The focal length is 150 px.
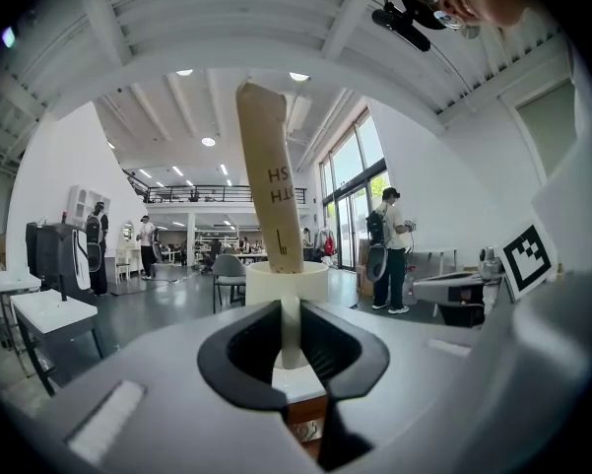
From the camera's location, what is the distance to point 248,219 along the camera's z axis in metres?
7.058

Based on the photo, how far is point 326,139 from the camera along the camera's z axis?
4.774 metres

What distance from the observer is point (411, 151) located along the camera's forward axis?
6.881ft

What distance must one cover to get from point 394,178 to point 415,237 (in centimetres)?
119.3

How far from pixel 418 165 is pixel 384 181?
116.0cm

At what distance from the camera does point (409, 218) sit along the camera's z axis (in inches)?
92.06

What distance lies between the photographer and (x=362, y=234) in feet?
13.085

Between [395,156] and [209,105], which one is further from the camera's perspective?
[209,105]

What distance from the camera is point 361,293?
8.164 ft

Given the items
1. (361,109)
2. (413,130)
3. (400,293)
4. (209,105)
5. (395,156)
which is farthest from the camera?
(209,105)

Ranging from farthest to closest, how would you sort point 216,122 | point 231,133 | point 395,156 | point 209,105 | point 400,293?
point 231,133
point 216,122
point 209,105
point 395,156
point 400,293

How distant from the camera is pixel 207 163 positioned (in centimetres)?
601.5

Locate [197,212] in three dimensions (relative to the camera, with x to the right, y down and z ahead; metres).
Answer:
(-4.208, -1.020, 5.560)

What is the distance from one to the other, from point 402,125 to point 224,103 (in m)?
5.995

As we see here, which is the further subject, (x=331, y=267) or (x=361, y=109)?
(x=331, y=267)

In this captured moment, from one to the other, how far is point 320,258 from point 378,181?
314.2cm

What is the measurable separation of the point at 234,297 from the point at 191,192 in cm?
597.2

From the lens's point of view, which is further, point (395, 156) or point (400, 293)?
point (395, 156)

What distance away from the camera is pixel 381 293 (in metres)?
1.862

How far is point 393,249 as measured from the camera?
1.720 m

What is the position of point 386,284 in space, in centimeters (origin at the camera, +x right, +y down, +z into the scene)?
(125.3, 66.4, 185.9)

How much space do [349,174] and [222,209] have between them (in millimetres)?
5198

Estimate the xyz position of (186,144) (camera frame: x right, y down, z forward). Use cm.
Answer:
(-531.8, -448.9, 540.6)
